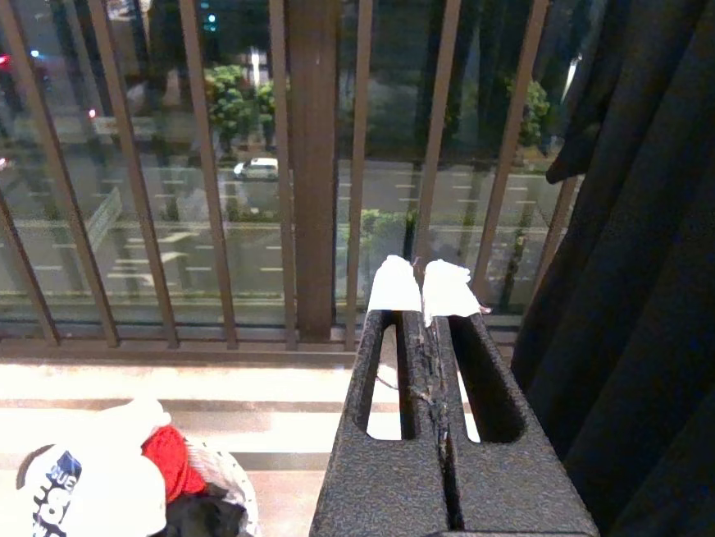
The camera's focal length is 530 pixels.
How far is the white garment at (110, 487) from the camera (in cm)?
84.0
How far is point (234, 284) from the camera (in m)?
1.103
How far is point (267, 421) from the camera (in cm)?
119.4
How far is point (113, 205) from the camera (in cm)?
97.6
